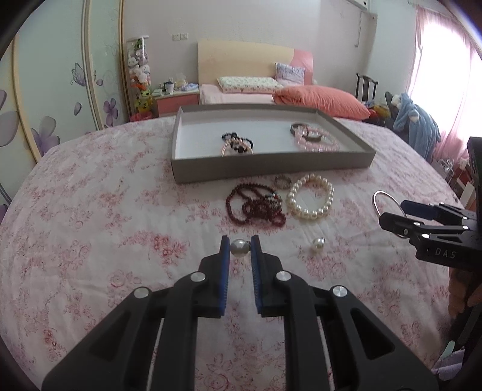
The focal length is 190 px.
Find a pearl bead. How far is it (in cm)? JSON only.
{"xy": [240, 247], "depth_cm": 12.1}
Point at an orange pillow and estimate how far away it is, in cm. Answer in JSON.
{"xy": [335, 102], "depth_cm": 110.5}
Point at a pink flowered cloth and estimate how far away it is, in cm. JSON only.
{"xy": [101, 222], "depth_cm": 16.3}
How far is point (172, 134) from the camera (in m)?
0.312
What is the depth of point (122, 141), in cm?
29.3
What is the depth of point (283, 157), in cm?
21.8
